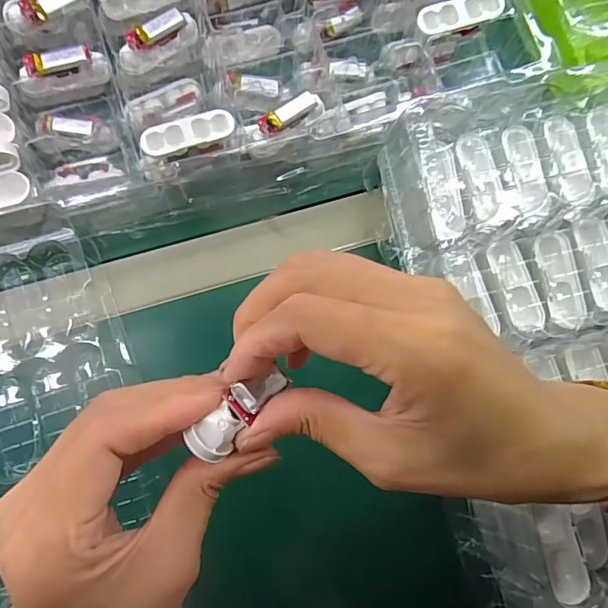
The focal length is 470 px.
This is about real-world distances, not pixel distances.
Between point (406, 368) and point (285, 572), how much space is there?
0.935ft

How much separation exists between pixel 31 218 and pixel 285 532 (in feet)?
1.026

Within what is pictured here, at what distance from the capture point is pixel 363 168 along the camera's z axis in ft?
1.228

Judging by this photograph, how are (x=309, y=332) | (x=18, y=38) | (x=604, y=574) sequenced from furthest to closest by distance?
(x=18, y=38) > (x=604, y=574) > (x=309, y=332)

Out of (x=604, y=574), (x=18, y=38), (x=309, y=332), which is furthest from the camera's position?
(x=18, y=38)

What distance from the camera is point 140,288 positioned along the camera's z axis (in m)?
0.355

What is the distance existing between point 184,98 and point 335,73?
0.113 metres

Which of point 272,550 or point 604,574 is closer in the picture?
point 604,574

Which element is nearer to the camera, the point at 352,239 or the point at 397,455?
the point at 397,455

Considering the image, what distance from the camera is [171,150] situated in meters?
0.324

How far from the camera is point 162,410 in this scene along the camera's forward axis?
0.522 ft

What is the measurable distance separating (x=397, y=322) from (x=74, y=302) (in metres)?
0.278

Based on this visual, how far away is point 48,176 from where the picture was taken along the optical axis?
33.3cm

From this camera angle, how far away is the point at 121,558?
0.493 feet

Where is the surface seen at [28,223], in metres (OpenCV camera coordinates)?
(-0.211, -0.060, 0.353)

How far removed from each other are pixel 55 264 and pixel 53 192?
0.170 feet

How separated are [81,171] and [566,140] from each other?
1.140 ft

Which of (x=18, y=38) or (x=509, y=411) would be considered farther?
(x=18, y=38)

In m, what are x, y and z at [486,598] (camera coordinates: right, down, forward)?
(0.120, 0.198, 0.311)

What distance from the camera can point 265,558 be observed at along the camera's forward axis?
354mm

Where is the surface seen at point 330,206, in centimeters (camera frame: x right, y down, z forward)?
(1.9, -7.5, 38.2)

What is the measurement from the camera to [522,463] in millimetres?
153

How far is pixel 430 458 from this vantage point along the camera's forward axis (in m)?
0.153
